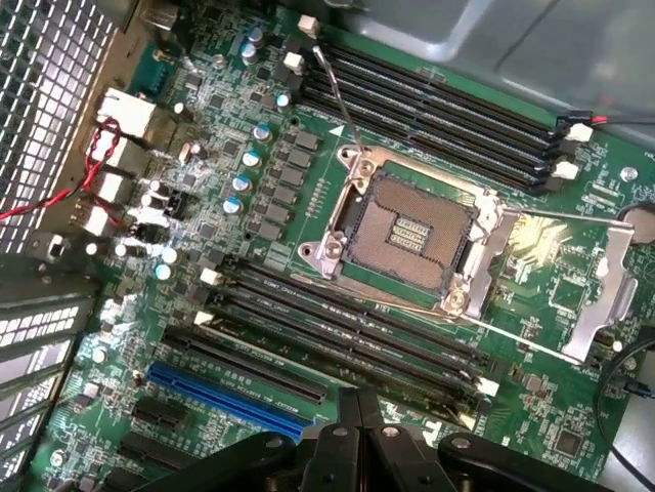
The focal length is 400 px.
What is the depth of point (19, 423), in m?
0.193
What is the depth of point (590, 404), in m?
0.214
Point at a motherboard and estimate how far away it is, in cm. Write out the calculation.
Position in the image: (428, 260)
Edges: (89, 237), (636, 335)
Size in pixels = sqrt((636 - 89)^2 + (335 - 237)^2) = 556 px
Real size ≈ 29.8 cm
Distance from the camera = focal length * real size / size in pixels = 400 * 29.8 / 556 = 21.4 cm
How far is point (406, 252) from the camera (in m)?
0.214
